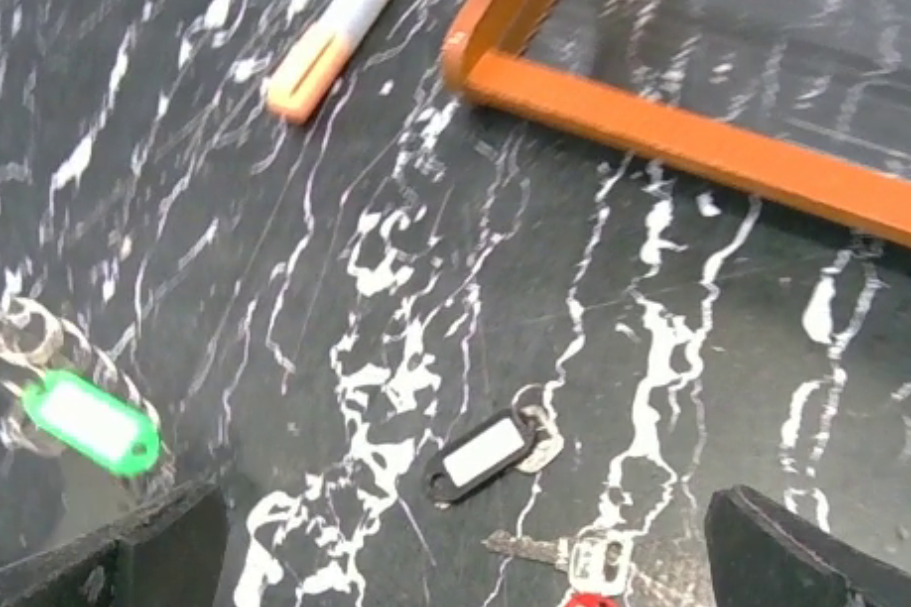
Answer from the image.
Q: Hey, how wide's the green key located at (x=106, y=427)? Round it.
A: Approx. 1 inch.
